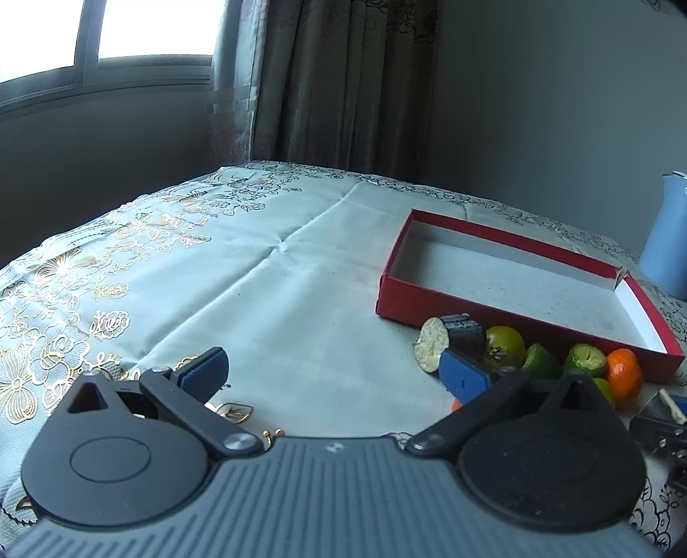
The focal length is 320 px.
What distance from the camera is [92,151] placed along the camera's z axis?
0.586 metres

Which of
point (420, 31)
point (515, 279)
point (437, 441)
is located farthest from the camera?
point (420, 31)

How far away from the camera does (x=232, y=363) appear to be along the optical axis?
0.179m

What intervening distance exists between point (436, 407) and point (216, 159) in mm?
807

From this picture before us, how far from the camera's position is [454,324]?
0.185 metres

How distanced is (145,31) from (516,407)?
0.999m

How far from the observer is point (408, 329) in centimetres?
22.8

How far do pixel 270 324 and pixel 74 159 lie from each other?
757mm

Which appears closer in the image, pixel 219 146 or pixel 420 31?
pixel 219 146

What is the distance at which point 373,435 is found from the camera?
145 mm

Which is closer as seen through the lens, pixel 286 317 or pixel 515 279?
pixel 286 317

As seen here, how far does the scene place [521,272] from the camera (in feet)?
1.071

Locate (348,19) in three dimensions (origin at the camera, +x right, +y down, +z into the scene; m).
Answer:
(0.043, -0.752, 0.733)

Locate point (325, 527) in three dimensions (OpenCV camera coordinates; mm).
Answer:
(-1, 41, 39)

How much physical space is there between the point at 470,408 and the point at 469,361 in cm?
4.6

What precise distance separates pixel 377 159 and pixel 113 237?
108.0 centimetres

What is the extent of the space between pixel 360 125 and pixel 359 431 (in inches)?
38.99

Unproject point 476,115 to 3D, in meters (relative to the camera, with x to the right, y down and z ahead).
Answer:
(0.574, -0.634, 1.089)

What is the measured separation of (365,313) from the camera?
23.9 centimetres

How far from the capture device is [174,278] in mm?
251

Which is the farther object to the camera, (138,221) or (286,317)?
(138,221)

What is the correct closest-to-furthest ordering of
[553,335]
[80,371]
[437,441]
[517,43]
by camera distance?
[437,441], [80,371], [553,335], [517,43]

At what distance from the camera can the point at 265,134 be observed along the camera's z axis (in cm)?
74.4
